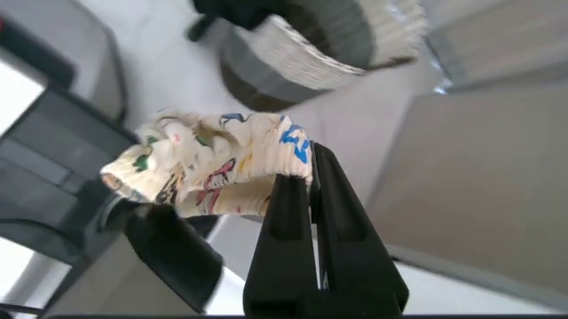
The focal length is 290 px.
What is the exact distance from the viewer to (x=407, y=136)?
1.302 metres

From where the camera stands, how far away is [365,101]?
4.196 feet

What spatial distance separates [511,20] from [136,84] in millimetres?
1514

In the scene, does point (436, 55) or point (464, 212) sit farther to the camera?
point (436, 55)

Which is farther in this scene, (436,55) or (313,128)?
(436,55)

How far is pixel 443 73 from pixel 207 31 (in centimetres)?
132.3

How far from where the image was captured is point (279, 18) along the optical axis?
19.73 inches

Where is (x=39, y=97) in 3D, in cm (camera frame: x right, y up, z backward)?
(-22.8, 5.8, -26.8)

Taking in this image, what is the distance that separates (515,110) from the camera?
1033 millimetres

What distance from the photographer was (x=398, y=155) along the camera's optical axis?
1.270m

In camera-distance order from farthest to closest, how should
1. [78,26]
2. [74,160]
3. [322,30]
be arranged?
[322,30] → [78,26] → [74,160]

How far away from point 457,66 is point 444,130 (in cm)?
56.9

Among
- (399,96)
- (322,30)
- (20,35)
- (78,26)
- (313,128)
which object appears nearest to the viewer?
(20,35)

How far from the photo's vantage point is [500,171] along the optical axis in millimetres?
941

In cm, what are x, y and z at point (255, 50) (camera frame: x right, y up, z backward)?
(-5.7, 23.7, -62.4)

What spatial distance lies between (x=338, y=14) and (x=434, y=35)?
0.858 meters

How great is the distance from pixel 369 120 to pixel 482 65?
2.301 ft

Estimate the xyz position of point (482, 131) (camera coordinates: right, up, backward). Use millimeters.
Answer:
(755, 106, -1067)

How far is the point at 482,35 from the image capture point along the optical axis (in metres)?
1.329

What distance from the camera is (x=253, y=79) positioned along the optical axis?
74.7cm

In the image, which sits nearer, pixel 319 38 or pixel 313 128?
pixel 319 38

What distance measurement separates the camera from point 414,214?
3.455ft

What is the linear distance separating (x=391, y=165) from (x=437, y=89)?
656mm
